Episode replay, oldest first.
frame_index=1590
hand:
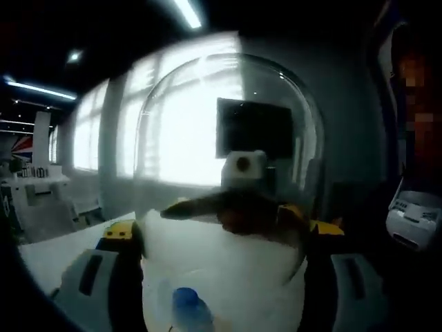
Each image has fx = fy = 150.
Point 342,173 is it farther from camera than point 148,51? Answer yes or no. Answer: No.
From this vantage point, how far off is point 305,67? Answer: 1.09 metres.
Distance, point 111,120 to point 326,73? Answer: 2.94 metres.
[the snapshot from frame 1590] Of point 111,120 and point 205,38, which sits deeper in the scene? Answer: Point 111,120.
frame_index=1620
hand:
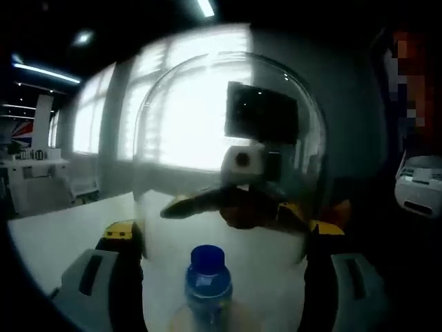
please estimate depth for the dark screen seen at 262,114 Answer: 0.92 metres.
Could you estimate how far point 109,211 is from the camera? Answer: 0.57 metres.
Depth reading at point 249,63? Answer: 1.24 metres.
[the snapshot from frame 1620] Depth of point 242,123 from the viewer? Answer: 0.90 metres.
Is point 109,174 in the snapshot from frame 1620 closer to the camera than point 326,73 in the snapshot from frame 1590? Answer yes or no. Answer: No.
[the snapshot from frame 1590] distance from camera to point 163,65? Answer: 1.57 metres.
